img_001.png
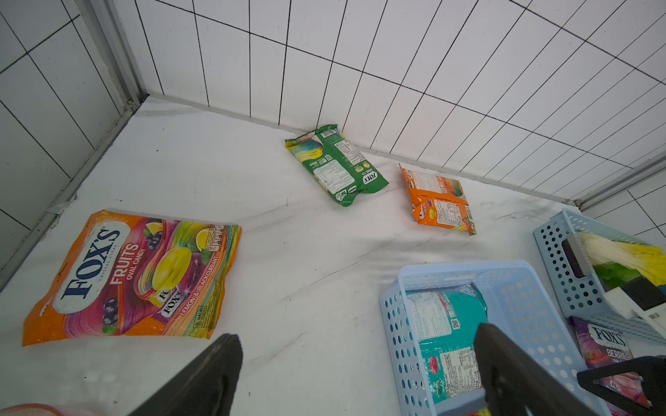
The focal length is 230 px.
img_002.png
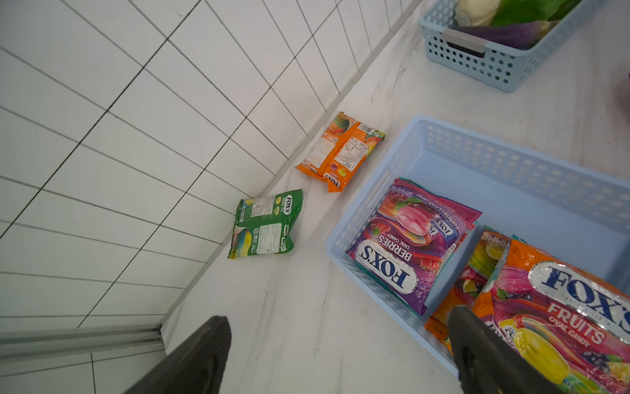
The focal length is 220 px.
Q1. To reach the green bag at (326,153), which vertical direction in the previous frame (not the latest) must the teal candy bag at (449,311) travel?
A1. up

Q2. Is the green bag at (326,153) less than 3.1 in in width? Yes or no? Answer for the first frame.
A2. No

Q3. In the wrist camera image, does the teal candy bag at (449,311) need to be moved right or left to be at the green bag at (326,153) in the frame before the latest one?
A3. left

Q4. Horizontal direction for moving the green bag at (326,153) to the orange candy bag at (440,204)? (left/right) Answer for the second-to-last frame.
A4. right

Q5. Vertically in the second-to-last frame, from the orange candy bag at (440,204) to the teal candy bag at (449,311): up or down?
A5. down

